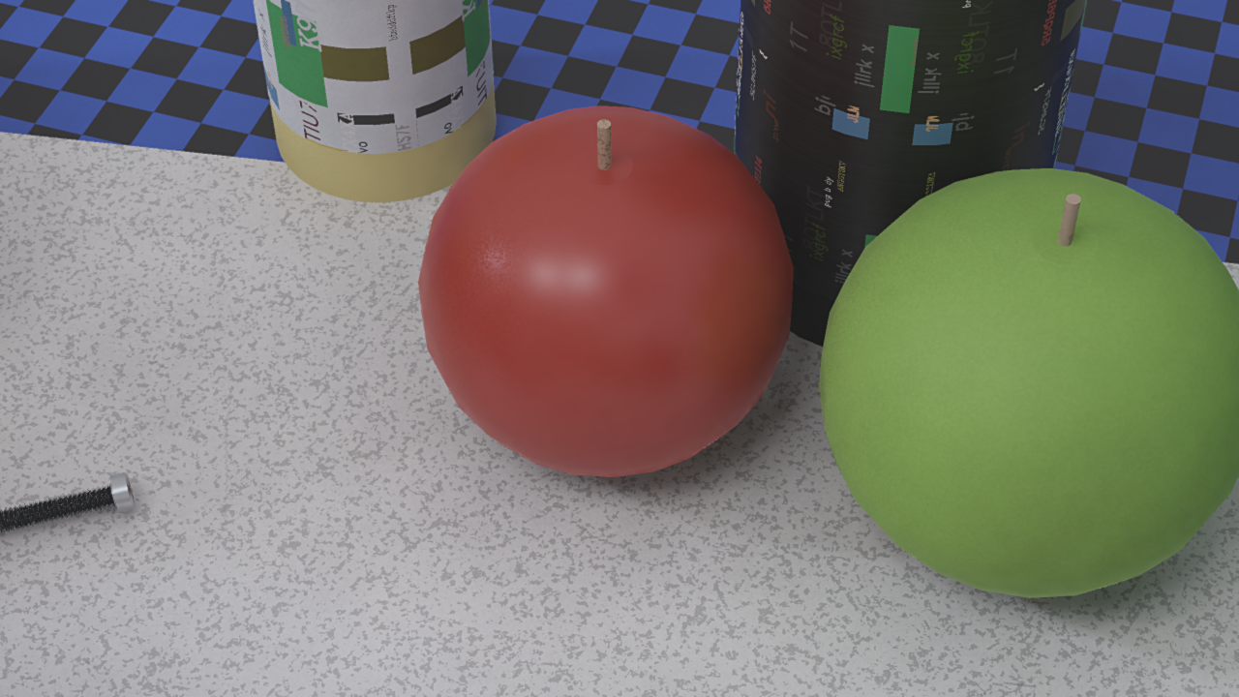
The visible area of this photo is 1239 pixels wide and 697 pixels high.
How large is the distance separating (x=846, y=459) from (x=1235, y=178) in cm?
15.2

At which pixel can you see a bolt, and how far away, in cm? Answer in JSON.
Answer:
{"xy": [70, 504], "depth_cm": 43.0}

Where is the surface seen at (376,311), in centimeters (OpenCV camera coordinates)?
(-5.2, -0.8, 47.1)

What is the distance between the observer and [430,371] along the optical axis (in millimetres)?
460

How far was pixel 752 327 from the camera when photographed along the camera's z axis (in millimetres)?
406

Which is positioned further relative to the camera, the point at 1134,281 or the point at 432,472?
the point at 432,472

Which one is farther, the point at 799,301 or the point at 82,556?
the point at 799,301

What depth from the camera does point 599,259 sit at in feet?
1.294

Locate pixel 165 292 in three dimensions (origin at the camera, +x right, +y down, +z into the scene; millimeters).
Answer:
(-98, -12, 475)

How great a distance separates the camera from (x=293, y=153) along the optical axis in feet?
1.620

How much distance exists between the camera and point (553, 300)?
1.295 ft

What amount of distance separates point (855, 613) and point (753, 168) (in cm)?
9.3

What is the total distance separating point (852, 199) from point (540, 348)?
0.243 ft

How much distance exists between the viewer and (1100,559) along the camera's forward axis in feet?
1.259

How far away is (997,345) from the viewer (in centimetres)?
37.3

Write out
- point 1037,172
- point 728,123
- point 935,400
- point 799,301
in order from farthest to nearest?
point 728,123, point 799,301, point 1037,172, point 935,400

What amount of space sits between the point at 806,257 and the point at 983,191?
0.059 m

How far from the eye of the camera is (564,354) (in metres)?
0.396
